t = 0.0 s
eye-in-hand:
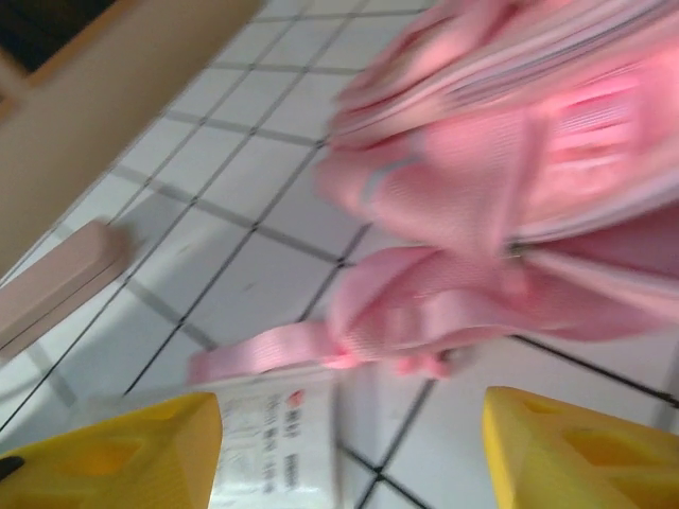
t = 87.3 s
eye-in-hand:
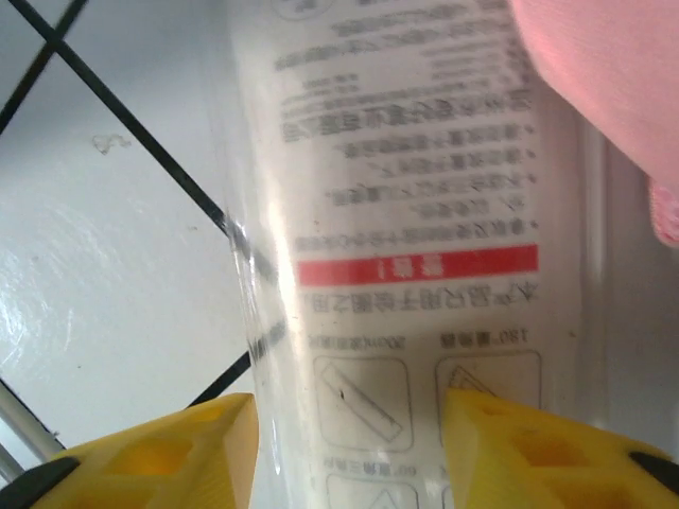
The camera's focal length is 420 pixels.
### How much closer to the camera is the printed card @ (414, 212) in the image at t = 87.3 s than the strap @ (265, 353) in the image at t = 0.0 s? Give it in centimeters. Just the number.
20.2

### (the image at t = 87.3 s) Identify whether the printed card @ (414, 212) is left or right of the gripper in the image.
right

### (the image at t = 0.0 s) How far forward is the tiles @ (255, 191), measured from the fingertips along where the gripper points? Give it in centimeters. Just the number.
31.1

